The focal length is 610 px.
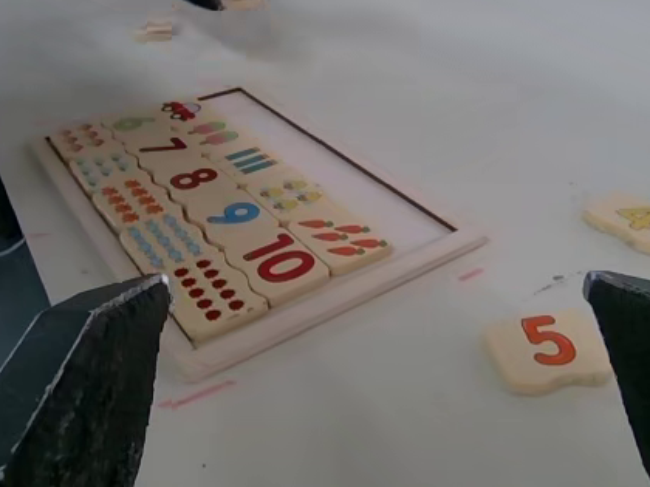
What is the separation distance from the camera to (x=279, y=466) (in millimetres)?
158

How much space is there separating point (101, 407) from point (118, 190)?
0.679 ft

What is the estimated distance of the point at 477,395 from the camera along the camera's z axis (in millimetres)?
176

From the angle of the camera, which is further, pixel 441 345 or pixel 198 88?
pixel 198 88

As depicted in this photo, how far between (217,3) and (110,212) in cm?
21.8

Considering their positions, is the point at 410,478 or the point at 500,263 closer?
the point at 410,478

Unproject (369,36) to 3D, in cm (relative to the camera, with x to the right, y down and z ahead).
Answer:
(3.2, -15.1, 44.4)

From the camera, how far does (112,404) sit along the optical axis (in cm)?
7.5

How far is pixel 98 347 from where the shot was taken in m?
0.072

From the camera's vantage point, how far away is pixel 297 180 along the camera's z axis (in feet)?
0.887

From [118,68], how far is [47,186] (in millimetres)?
154

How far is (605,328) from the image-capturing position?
9.4 centimetres

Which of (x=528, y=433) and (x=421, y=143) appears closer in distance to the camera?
(x=528, y=433)

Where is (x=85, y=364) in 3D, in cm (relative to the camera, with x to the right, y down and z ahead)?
(-2.7, 1.4, 6.8)

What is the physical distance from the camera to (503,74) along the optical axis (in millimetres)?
377

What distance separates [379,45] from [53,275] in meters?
0.291

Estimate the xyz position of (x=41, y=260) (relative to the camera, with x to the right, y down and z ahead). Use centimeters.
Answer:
(-10.9, 0.7, 23.0)

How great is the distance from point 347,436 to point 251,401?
0.099 ft

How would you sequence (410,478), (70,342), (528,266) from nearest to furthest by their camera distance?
(70,342) → (410,478) → (528,266)

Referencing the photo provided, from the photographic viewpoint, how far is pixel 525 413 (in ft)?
0.558

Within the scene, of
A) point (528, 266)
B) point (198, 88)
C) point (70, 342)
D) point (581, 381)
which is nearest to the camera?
point (70, 342)

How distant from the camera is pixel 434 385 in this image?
0.587 feet
